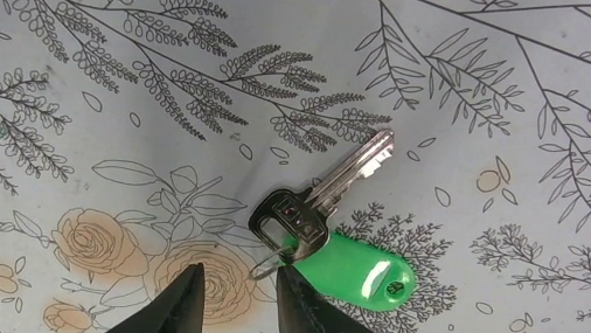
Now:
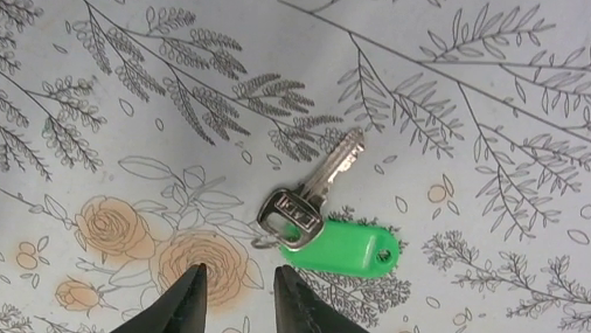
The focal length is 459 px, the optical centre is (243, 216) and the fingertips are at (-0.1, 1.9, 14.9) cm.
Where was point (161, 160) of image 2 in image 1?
[143, 162]
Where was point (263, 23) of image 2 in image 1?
out of view
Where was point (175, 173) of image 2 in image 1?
[161, 176]
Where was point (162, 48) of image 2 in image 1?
[127, 23]
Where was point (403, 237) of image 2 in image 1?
[446, 236]
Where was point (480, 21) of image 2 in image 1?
out of view
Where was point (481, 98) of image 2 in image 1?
[548, 55]
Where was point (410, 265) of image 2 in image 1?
[455, 268]
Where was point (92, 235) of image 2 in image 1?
[74, 252]
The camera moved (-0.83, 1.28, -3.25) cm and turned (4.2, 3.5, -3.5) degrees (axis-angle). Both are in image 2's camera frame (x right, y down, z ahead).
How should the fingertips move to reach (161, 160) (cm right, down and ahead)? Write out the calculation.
Same point in image 1: (143, 162)
Lens distortion: small
With the camera's turn undone = (143, 162) rotated by (-4.2, -3.5, 3.5) degrees = (116, 188)
Shift in x = 116 - 161 = -45 px
Pixels from centre = 116 - 243 = -127 px
Depth = (focal length * move right - pixels from centre * move ahead) / shift = (459 * (-0.83) - (-127) * (-3.25)) / (-45) = (-380.97 - 412.75) / (-45) = -793.72 / (-45) = 17.6 cm
Right of the camera = (x - centre x) * depth / focal length = (161 - 243) * 17.6 / 459 = -3.1 cm
Down from the camera = (y - centre y) * depth / focal length = (160 - 216) * 17.6 / 459 = -2.1 cm
Offset = (right, down, depth) - fingertips = (-3.1, -2.1, 17.6) - (-0.1, 1.9, 14.9) = (-3.0, -4.0, 2.7) cm
Is that point where the fingertips would close? no
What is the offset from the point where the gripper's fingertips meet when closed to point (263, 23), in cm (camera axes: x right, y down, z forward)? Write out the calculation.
Same point in image 1: out of view, so can't triangulate
Estimated depth: about 15.3 cm
Right of the camera = (x - centre x) * depth / focal length = (263 - 243) * 15.3 / 459 = 0.7 cm
Down from the camera = (y - centre y) * depth / focal length = (23 - 216) * 15.3 / 459 = -6.4 cm
Offset = (right, down, depth) - fingertips = (0.7, -6.4, 15.3) - (-0.1, 1.9, 14.9) = (0.8, -8.3, 0.4) cm
Is that point where the fingertips would close? no
